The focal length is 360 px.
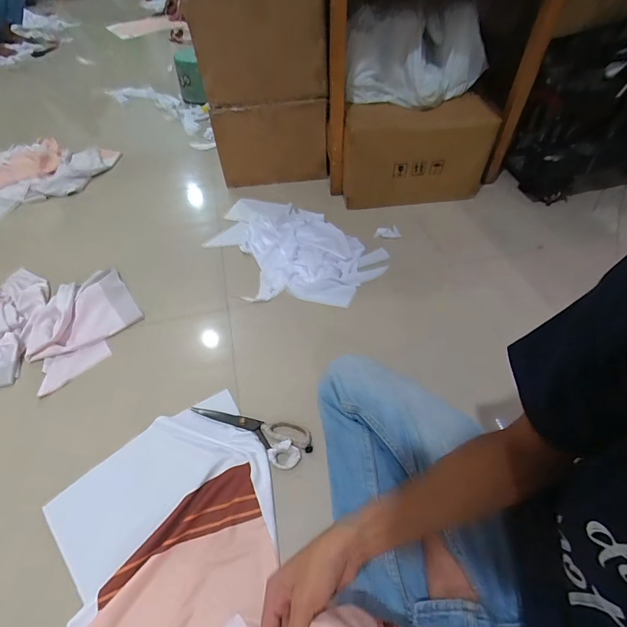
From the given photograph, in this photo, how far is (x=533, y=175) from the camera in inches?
44.54

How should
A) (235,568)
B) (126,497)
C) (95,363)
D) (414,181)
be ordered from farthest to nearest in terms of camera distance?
(414,181) → (95,363) → (126,497) → (235,568)

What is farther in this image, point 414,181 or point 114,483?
point 414,181

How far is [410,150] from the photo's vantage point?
3.435 feet

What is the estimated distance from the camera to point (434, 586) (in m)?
0.490

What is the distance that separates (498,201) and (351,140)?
1.894 ft

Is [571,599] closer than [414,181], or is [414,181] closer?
[571,599]

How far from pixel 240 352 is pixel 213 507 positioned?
0.314m

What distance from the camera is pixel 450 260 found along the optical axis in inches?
42.50

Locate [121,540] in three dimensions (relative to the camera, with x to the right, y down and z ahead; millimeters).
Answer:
(-309, 365, 580)

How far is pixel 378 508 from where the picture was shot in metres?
0.413

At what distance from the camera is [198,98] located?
1726 millimetres

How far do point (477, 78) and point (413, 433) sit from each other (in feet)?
3.890

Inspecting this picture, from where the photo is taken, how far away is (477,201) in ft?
4.064

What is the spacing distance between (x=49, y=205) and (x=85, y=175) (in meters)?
0.180

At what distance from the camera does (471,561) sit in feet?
1.492

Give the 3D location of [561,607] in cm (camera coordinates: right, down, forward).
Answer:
(24.2, 28.6, 35.1)

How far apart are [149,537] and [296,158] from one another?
118.2 centimetres

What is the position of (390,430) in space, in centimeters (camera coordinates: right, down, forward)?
(12.0, 18.1, 56.0)

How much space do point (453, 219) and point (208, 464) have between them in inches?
40.02

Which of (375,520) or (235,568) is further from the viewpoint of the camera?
(235,568)

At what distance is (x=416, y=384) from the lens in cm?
62.0

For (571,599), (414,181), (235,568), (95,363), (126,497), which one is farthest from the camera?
(414,181)
